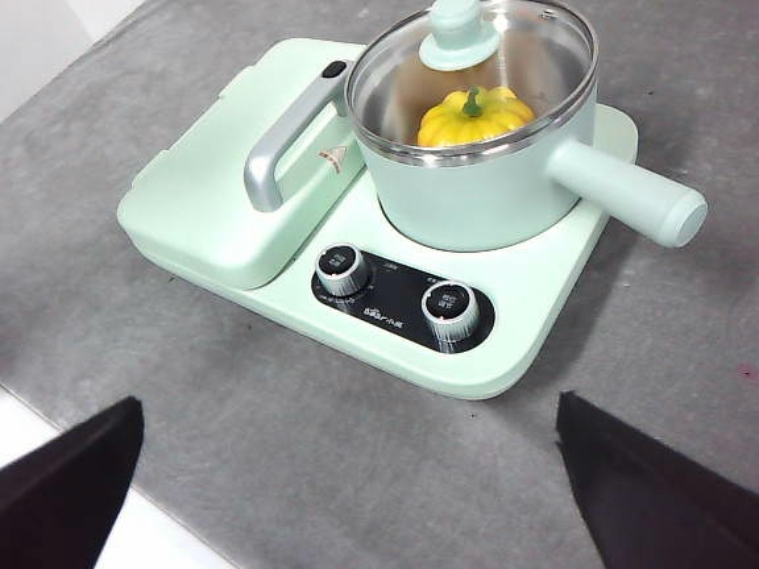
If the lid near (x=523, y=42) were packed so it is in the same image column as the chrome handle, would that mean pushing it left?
yes
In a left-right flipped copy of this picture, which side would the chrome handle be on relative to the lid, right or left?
right
